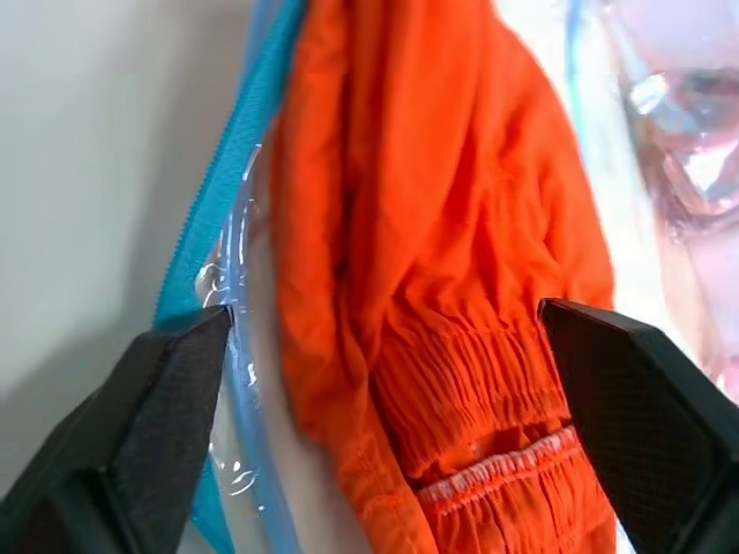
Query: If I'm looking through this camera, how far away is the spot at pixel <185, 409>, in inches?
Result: about 2.9 in
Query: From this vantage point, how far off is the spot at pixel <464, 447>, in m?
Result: about 0.113 m
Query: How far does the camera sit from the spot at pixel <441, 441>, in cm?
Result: about 11.1 cm
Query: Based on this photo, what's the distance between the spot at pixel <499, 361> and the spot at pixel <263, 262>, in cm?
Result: about 6.8 cm
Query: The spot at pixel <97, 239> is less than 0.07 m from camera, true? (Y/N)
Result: N
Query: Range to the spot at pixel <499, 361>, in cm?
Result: about 12.4 cm
